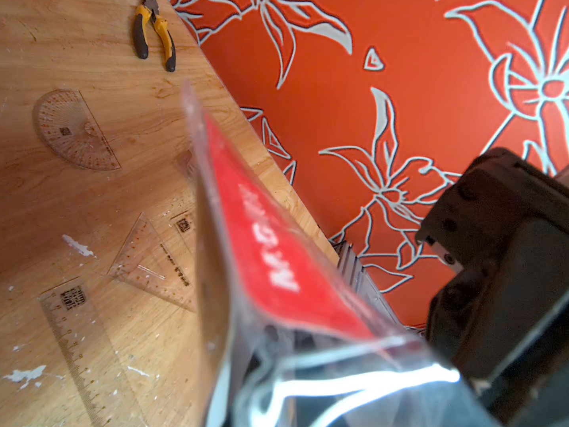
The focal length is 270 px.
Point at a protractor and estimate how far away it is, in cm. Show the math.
Pixel: (68, 130)
Edges: (48, 93), (90, 168)
Size in pixels = sqrt((90 - 48)**2 + (168 - 93)**2) = 86 px
True size ~ 8.6 cm
Depth = focal length * true size / size in pixels = 270 * 8.6 / 86 = 27.0 cm
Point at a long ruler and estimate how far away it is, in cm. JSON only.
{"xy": [108, 397], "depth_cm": 21.0}
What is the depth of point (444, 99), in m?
0.49
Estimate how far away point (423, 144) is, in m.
0.52
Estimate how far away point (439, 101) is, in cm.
49.0
